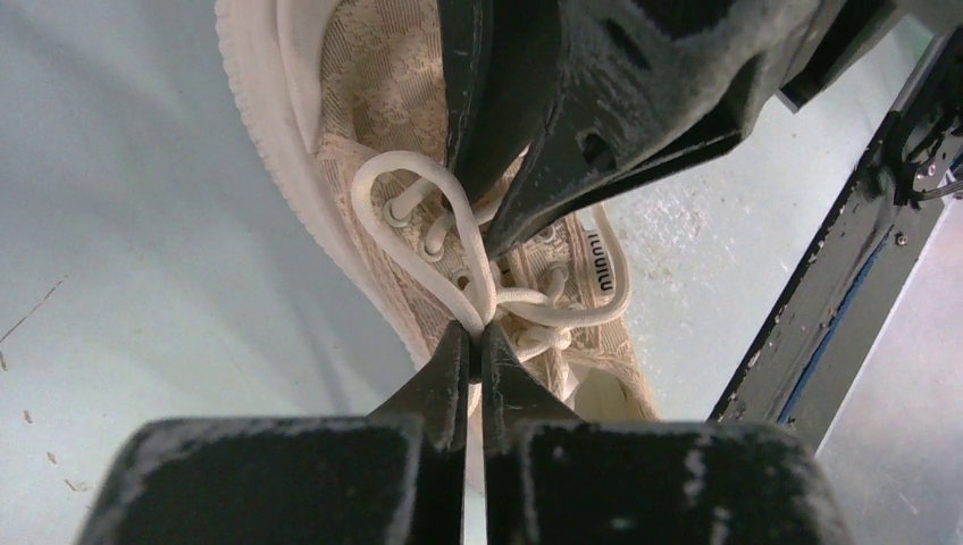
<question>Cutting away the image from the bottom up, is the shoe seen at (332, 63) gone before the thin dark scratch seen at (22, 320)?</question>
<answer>no</answer>
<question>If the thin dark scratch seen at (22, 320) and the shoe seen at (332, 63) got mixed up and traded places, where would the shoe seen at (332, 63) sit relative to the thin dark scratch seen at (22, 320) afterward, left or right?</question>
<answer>left</answer>
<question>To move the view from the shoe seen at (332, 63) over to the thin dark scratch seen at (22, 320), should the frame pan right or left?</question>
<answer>left</answer>
